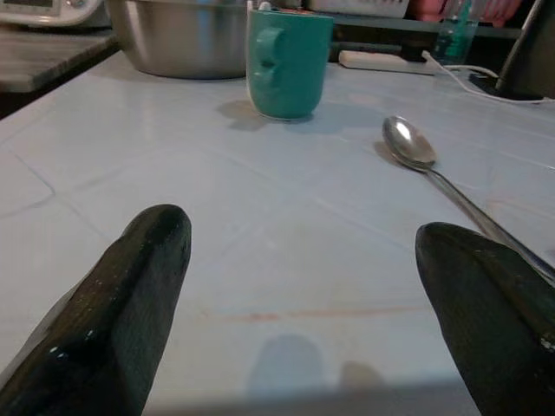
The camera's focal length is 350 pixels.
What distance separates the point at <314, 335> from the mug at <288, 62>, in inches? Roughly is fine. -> Measured in 3D, the distance from the point at <314, 335> to the mug at <288, 62> is 10 in.
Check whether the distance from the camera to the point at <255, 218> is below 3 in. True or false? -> false
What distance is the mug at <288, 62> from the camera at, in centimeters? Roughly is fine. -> From the viewpoint of this photo, the mug at <288, 62> is 31 cm away.
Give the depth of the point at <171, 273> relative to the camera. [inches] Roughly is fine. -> From the lens, the point at <171, 273> is about 3 in away.
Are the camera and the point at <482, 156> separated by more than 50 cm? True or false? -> false
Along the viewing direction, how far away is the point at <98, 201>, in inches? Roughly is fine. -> Measured from the camera, the point at <98, 201> is 8 in away.
